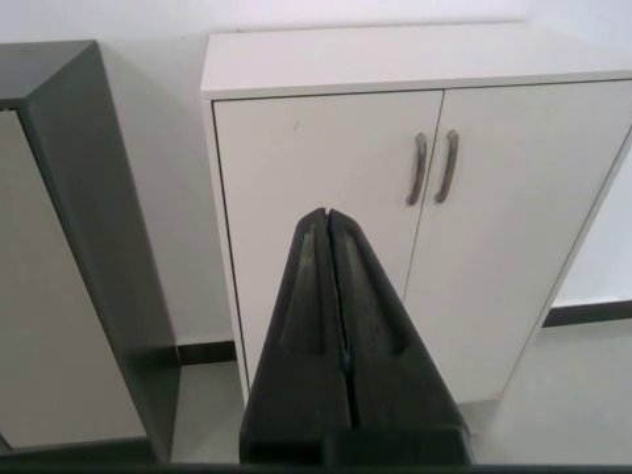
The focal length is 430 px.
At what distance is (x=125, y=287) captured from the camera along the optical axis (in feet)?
2.037

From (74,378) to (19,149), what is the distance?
13.73 inches

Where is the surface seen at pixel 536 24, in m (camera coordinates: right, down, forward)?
(0.324, -0.313, 0.651)

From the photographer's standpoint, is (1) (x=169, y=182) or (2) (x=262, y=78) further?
(1) (x=169, y=182)

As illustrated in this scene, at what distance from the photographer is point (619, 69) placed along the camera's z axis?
1.467ft

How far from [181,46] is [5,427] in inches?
24.90

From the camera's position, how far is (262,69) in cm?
44.7

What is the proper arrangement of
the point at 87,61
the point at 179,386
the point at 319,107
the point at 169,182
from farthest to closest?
the point at 179,386
the point at 169,182
the point at 87,61
the point at 319,107

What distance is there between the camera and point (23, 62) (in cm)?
47.8

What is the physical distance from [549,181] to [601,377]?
684 millimetres

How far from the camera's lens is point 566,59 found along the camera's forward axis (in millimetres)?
479

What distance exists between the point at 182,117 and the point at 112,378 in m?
0.401

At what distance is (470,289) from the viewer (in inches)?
23.75

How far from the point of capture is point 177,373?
0.912m

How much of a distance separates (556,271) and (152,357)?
2.141 ft

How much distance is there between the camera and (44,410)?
621 mm

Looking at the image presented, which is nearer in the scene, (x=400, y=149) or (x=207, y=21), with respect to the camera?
(x=400, y=149)

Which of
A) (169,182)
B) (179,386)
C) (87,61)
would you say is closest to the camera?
(87,61)

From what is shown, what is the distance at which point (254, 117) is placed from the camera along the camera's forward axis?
0.411m

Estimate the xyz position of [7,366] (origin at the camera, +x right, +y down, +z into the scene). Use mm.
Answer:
(-420, 176, 556)

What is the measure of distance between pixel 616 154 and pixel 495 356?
36.0 cm

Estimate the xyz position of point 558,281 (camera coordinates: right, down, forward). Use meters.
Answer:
(0.339, 0.062, 0.617)
